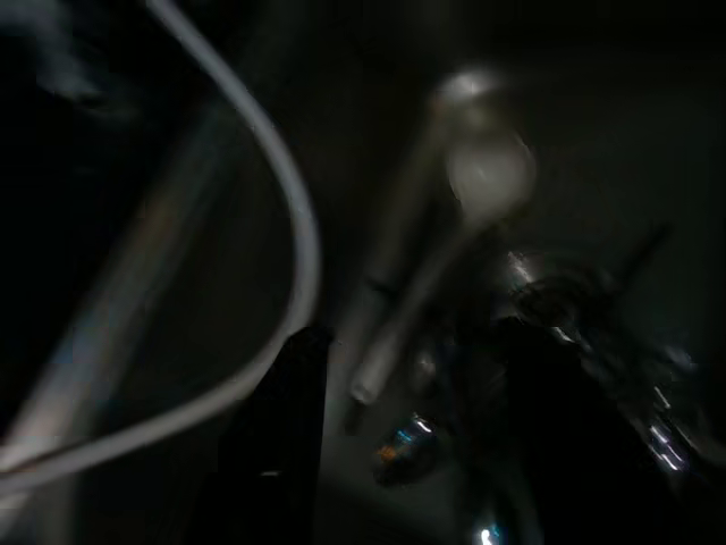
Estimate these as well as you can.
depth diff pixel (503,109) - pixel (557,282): 7.4cm
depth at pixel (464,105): 43.2cm
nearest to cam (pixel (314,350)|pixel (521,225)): Pixel (314,350)
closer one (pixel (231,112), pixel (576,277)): Pixel (231,112)
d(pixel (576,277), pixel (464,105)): 19.3cm
